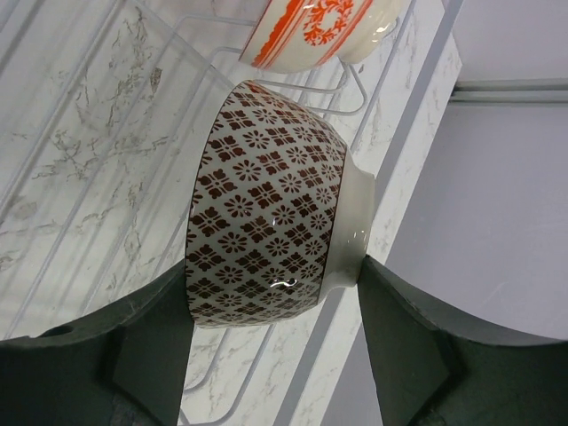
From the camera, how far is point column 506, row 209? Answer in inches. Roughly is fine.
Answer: About 20 in
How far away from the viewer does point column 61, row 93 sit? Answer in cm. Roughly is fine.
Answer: About 18 cm
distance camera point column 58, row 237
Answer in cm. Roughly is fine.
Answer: About 20 cm
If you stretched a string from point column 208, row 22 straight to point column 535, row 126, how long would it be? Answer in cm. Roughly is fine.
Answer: About 50 cm
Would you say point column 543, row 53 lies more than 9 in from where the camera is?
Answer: Yes
